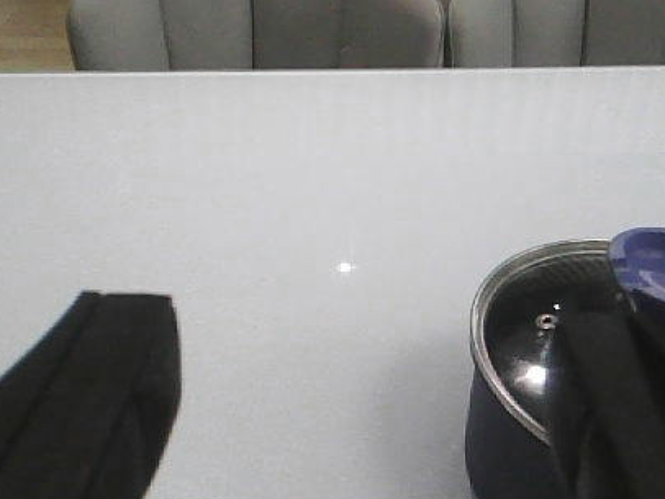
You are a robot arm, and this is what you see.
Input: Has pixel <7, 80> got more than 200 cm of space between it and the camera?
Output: No
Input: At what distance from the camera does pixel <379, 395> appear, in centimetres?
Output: Roughly 47.1 cm
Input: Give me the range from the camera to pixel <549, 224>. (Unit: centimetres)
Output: Roughly 62.9 cm
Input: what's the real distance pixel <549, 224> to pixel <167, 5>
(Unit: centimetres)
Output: Roughly 65.1 cm
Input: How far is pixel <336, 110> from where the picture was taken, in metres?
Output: Roughly 0.789 m
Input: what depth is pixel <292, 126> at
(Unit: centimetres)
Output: Roughly 75.9 cm
